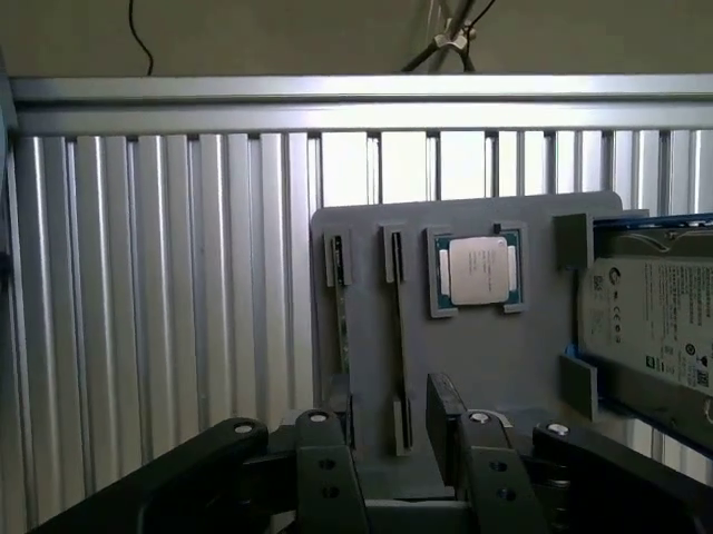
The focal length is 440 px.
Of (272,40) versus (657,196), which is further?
(272,40)

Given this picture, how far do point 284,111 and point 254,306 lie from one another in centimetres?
13.2

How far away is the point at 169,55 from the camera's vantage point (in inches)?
43.40

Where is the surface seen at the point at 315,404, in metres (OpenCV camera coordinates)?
(-0.027, 0.091, 0.300)

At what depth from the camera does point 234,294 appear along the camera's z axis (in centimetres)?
29.5

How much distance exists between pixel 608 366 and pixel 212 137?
28.7cm

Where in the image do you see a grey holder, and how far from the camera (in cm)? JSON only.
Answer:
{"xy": [523, 368], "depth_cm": 29.7}

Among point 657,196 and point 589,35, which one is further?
point 589,35

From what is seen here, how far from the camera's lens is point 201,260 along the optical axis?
295 millimetres

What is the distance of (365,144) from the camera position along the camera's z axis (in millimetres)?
294

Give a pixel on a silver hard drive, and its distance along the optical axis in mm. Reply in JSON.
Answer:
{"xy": [656, 323], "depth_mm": 218}

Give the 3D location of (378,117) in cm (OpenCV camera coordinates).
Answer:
(1.5, -10.4, 29.3)

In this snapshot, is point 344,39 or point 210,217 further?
point 344,39

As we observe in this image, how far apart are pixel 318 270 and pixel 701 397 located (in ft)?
0.700

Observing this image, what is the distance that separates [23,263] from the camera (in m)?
0.289

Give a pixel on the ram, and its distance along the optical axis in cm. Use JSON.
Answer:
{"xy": [342, 323], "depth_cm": 28.6}

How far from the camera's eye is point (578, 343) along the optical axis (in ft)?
0.946

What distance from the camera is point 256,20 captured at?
1.107 meters

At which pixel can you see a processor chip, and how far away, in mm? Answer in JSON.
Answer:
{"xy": [480, 270], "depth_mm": 278}

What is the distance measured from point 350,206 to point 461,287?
89 millimetres

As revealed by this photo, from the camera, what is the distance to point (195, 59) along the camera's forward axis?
110.4 centimetres
